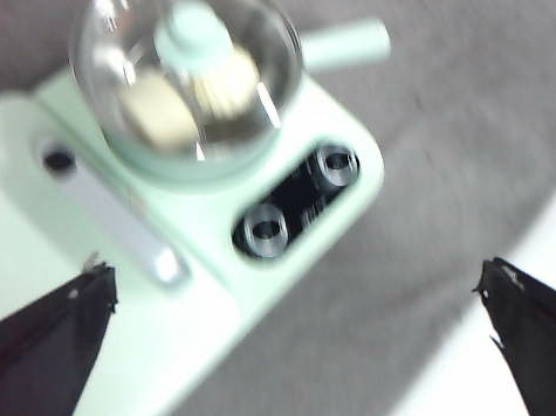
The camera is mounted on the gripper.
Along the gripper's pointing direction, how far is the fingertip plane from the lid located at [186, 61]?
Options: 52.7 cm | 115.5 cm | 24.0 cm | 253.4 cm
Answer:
24.0 cm
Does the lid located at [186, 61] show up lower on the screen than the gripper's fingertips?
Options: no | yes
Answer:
no
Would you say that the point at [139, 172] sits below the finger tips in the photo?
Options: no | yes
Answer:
no
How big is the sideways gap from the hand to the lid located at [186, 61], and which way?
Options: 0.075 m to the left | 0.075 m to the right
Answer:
0.075 m to the left
